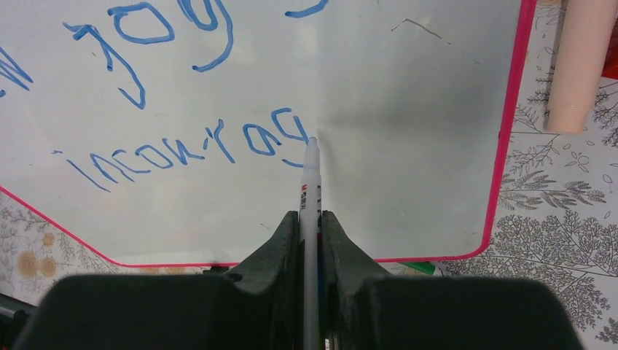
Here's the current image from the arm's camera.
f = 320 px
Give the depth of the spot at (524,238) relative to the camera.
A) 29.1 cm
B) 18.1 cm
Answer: A
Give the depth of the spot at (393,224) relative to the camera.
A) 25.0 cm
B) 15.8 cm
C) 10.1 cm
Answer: A
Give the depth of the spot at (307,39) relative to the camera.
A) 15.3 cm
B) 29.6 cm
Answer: A
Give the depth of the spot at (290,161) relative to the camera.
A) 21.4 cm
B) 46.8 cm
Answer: A
